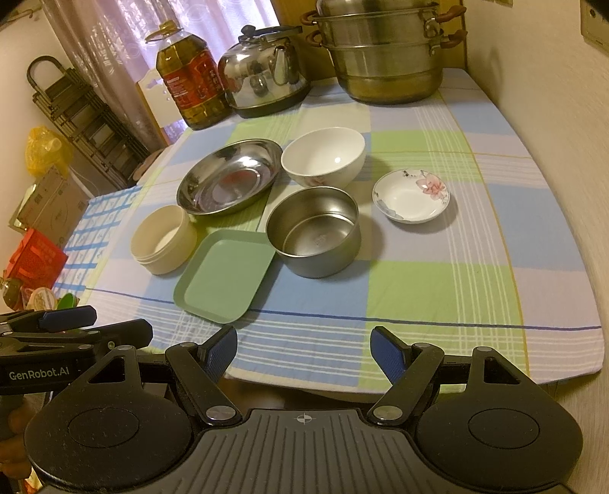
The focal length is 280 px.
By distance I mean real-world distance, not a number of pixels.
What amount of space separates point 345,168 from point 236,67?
48.3 cm

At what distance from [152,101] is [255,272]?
1.679m

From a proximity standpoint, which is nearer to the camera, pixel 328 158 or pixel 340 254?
pixel 340 254

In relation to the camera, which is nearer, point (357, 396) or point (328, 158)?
point (357, 396)

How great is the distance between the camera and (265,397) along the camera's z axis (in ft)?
0.936

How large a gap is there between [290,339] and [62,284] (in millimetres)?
1417

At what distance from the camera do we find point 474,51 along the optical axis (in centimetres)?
48.4

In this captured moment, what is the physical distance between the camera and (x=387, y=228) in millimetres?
356

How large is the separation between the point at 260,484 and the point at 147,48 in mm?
2215

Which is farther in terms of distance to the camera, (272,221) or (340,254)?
(272,221)

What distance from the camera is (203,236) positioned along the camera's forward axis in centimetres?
45.8

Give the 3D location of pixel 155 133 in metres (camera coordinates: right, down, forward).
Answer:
(-1.238, -1.080, 1.975)

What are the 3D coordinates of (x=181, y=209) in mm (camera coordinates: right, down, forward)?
(-203, -89, 438)

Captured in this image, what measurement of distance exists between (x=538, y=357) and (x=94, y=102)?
2.851 meters

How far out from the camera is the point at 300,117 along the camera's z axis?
60.4 centimetres

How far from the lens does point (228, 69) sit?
0.587 meters

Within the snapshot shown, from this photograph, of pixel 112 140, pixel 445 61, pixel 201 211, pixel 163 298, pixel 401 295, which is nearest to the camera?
pixel 401 295

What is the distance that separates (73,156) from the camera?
149.9cm

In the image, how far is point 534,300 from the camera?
0.239 metres

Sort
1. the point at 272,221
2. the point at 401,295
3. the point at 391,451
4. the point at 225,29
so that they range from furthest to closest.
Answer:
the point at 225,29
the point at 272,221
the point at 401,295
the point at 391,451

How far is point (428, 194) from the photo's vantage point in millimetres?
364

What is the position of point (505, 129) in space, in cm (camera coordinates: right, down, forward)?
(39.1, -25.8, 40.3)

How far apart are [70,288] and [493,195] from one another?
153.7 centimetres
